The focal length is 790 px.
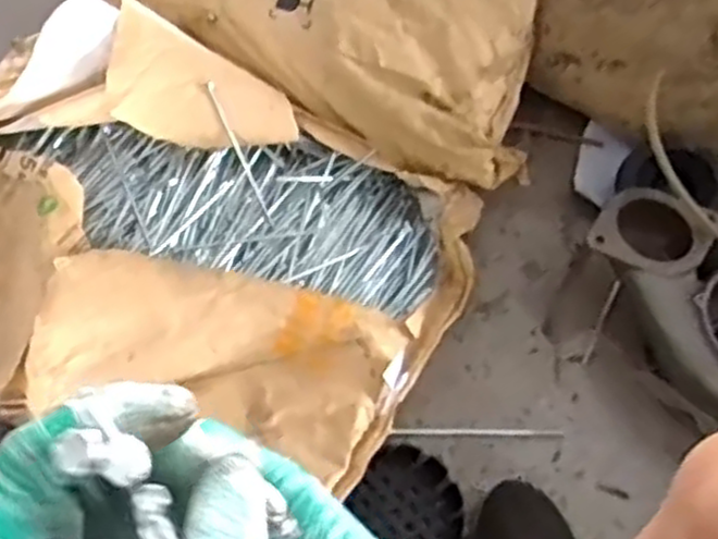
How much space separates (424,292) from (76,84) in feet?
1.507

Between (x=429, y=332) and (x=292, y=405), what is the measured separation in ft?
0.582

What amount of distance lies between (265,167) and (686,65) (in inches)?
20.43

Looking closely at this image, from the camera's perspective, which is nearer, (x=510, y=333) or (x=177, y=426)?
(x=177, y=426)

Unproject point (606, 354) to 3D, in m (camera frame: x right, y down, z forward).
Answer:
(0.266, 0.089, 0.951)

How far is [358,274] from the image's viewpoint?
3.167ft

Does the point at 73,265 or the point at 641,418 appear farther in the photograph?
the point at 641,418

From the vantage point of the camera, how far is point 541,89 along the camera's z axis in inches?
43.45

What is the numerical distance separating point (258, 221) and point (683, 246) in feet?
1.530

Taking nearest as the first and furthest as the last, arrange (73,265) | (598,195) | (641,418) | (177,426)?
(177,426) < (73,265) < (641,418) < (598,195)

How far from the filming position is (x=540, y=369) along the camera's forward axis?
0.964 m

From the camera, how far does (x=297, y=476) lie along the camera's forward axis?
1.059ft

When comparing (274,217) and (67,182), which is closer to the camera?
(67,182)

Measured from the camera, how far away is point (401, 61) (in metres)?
0.912

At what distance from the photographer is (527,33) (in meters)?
0.988

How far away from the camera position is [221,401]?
2.702 ft

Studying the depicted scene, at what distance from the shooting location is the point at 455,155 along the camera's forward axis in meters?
0.933

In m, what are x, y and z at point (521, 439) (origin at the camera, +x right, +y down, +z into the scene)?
(0.165, 0.176, 0.908)

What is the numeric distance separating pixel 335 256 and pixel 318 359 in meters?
0.155

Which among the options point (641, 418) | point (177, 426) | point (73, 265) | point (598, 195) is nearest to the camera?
point (177, 426)

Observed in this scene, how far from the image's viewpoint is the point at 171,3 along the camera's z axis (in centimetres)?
94.8

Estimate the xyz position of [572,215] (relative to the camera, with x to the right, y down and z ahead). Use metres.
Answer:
(0.264, -0.073, 1.066)

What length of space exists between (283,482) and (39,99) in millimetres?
674
